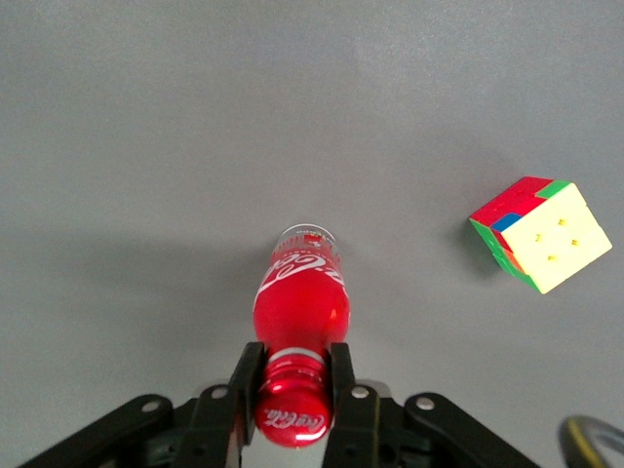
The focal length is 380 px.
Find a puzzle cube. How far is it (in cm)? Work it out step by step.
Pixel: (542, 234)
Endpoints: (511, 186), (572, 275)
Span in the image = sqrt((572 - 511)^2 + (275 - 186)^2) = 108 px
True span ≈ 7.9 cm
Depth = focal length * true span / span in the image = 380 * 7.9 / 108 = 27.8 cm
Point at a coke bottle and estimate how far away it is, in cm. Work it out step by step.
Pixel: (302, 299)
Endpoints: (256, 335), (344, 335)
Span in the image = 344 - 256 = 88 px
True span ≈ 3.9 cm
Depth = focal length * true span / span in the image = 380 * 3.9 / 88 = 16.8 cm
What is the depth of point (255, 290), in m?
0.313
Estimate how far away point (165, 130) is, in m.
0.280
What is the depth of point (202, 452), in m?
0.078
